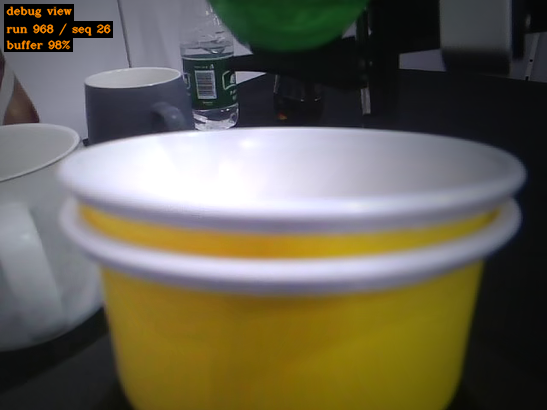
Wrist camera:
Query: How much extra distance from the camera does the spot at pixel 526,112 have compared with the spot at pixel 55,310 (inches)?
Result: 12.4
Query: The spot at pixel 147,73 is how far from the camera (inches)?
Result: 13.7
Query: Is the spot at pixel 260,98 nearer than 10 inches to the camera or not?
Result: no
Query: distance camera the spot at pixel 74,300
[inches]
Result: 7.1
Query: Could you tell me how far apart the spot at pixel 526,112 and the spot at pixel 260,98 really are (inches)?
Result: 12.3
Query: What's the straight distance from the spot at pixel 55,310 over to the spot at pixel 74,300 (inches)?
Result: 0.3
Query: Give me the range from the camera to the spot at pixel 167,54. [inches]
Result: 19.7
